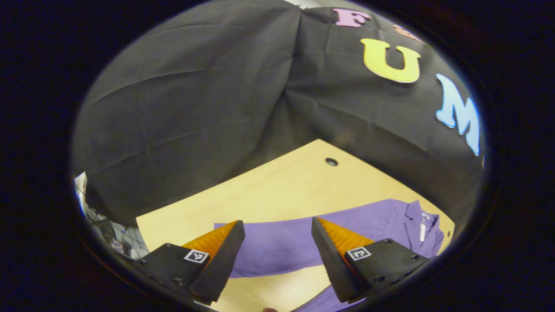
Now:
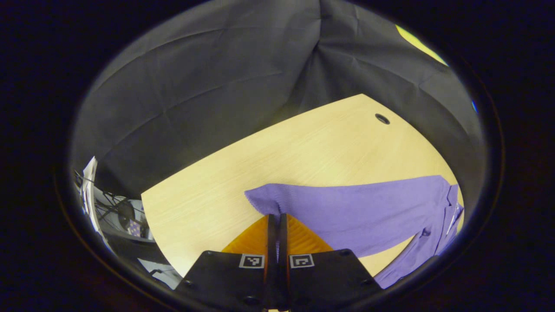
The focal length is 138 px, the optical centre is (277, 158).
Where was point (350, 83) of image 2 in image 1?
[309, 129]
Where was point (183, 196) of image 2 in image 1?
[169, 225]
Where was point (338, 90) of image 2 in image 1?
[298, 137]
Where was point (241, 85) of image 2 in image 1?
[214, 132]
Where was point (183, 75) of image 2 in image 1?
[167, 117]
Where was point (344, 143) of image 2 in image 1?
[295, 186]
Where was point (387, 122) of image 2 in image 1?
[336, 164]
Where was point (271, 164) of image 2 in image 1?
[235, 205]
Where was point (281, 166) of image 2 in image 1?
[243, 206]
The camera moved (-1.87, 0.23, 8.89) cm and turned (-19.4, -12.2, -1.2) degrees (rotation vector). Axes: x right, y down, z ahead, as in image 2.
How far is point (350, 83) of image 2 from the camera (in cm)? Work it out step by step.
In image 1: (309, 129)
Lens distortion: too large to triangulate
Depth: about 61.7 cm
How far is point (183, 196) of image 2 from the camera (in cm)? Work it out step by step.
In image 1: (169, 225)
Lens distortion: too large to triangulate
Depth: about 18.7 cm
